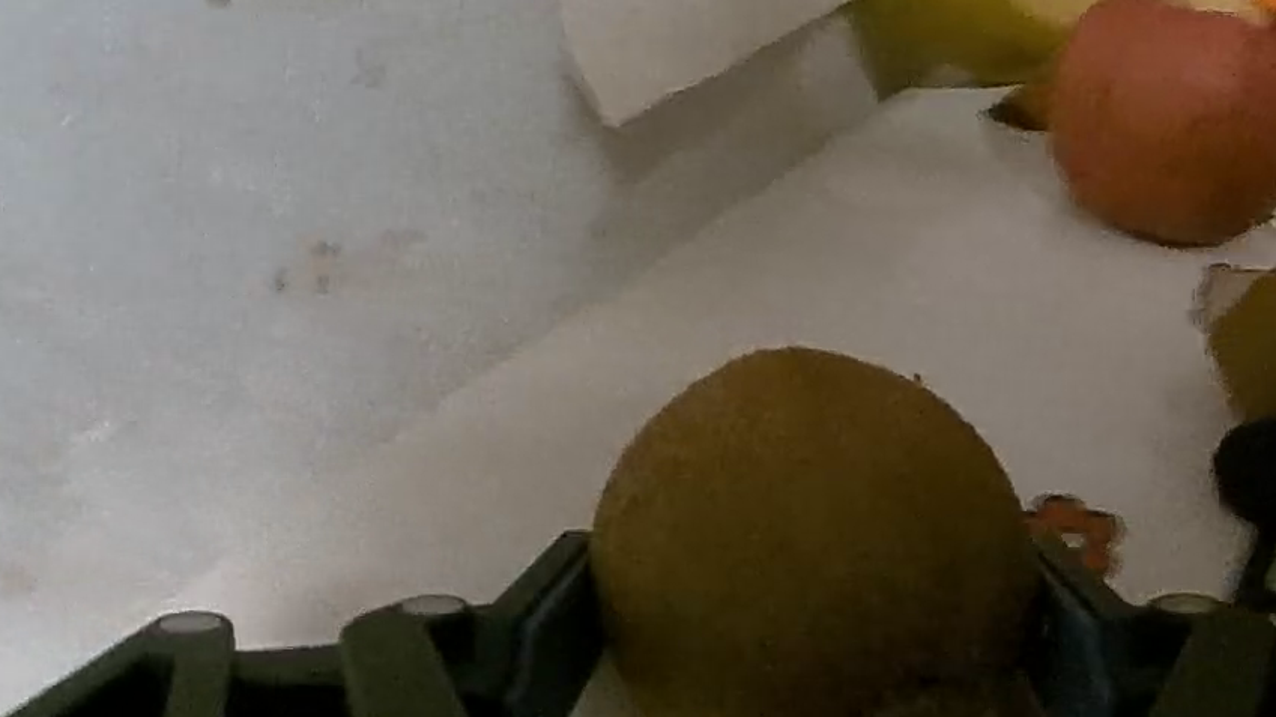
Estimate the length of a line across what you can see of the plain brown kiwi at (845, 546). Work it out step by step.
True size ≈ 5.0 cm
Endpoints: (625, 681), (996, 455)
Size in the image = sqrt((996 - 625)^2 + (681 - 455)^2) = 434 px
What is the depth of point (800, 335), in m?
0.233
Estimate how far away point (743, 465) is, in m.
0.119
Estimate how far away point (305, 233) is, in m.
0.172
